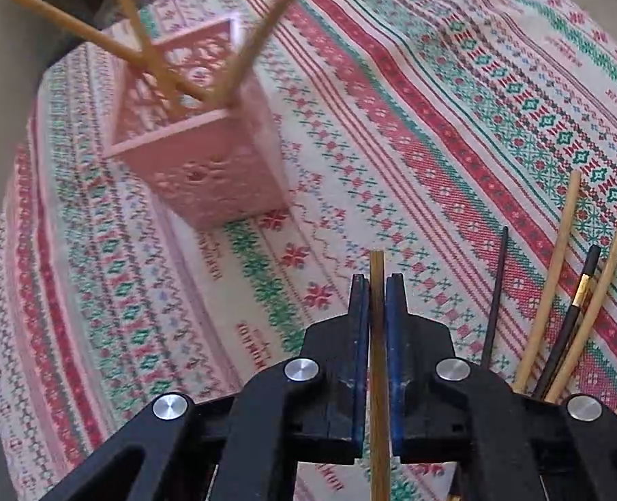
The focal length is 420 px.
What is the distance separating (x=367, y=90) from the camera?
28.7cm

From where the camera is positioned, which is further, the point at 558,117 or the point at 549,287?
the point at 558,117

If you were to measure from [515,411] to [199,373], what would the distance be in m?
0.214

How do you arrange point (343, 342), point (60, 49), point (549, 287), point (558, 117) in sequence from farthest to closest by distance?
1. point (60, 49)
2. point (558, 117)
3. point (549, 287)
4. point (343, 342)

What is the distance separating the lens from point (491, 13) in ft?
0.940

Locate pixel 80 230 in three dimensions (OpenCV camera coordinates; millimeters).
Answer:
(-184, -9, 302)

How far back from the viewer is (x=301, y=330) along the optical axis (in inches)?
9.49

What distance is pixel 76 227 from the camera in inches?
11.98

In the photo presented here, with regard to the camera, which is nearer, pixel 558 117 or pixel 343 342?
pixel 343 342

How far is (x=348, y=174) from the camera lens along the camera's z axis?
0.877ft

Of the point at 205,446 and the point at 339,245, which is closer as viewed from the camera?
the point at 205,446

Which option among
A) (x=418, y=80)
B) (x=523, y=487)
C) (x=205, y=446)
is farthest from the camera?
(x=418, y=80)

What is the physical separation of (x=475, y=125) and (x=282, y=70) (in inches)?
5.92

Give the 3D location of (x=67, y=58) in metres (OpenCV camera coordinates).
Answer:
(-0.290, -0.202, 0.390)

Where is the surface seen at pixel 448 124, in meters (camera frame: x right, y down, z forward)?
(0.094, -0.085, 0.264)

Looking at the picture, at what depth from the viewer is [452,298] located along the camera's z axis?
22.8cm

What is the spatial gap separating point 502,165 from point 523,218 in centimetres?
3.9

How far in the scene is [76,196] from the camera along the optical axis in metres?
0.315

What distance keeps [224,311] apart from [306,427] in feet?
0.628

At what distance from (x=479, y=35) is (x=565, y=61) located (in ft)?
0.246

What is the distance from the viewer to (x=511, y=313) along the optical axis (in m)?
0.217

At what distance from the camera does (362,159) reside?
0.881 ft

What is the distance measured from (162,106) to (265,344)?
0.152 m
